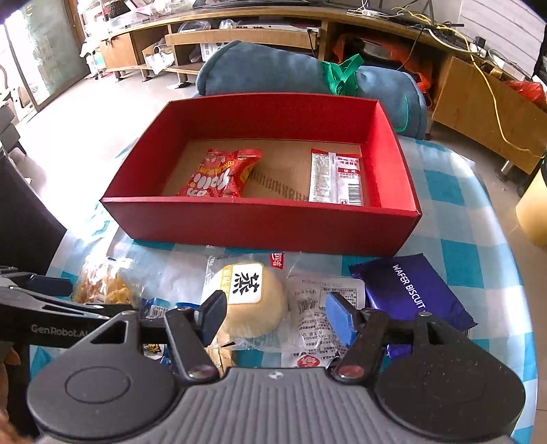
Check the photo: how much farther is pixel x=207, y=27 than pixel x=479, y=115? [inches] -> ~8.0 inches
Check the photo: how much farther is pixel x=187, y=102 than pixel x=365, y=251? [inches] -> ~2.6 inches
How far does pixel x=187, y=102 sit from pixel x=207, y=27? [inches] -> ~31.2 inches
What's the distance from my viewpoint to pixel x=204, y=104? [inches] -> ~11.4 inches
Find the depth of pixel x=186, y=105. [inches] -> ~11.5 inches
